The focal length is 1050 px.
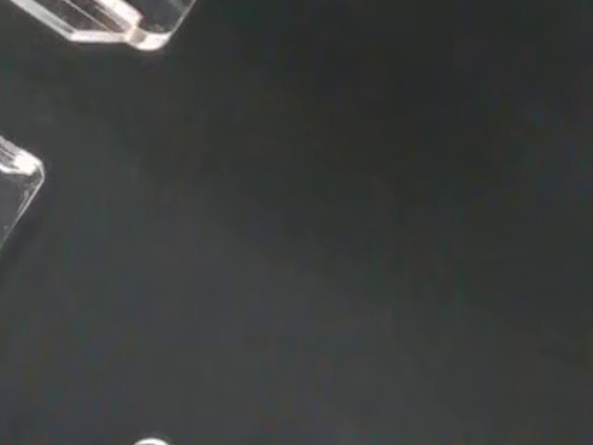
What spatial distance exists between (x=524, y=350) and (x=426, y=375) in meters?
0.053

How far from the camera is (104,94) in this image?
377mm

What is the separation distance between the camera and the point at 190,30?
410 mm

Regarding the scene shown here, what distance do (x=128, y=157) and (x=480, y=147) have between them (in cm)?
17.1

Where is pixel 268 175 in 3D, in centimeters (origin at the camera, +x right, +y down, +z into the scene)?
(-1.1, -1.8, 40.0)

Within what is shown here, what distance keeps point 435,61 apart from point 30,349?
0.237 meters

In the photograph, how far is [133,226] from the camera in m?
0.361

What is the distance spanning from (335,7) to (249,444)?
0.658 feet

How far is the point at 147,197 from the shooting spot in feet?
1.211

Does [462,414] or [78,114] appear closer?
[78,114]

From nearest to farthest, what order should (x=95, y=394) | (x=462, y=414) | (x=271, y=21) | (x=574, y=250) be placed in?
1. (x=95, y=394)
2. (x=462, y=414)
3. (x=271, y=21)
4. (x=574, y=250)

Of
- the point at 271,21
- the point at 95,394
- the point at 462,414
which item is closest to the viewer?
the point at 95,394

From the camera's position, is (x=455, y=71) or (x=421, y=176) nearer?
(x=421, y=176)

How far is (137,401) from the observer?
1.106 feet

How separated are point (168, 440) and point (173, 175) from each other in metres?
0.096

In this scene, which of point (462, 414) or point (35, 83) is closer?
point (35, 83)

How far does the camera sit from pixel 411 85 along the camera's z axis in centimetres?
46.2

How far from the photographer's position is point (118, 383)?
1.102 feet

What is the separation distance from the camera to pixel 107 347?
13.34 inches

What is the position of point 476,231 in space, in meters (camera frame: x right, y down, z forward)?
(0.075, 0.004, 0.445)

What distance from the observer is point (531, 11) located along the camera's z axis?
0.529 m

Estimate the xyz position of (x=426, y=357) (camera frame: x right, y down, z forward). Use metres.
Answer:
(0.049, 0.051, 0.405)

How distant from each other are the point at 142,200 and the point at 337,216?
0.082 meters
